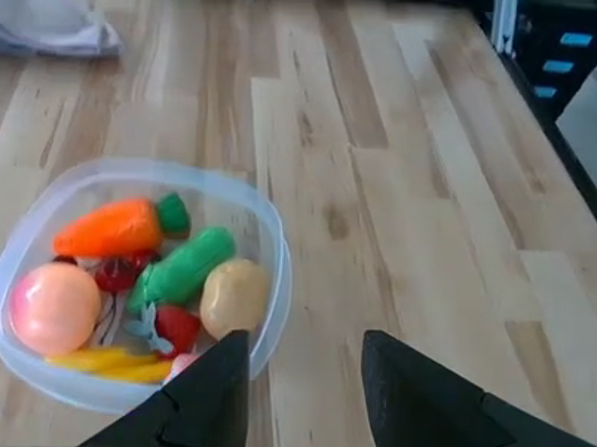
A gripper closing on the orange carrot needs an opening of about 38 millimetres.
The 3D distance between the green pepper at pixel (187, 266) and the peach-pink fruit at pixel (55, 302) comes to 84 millimetres.
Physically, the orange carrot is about 91 millimetres in length.
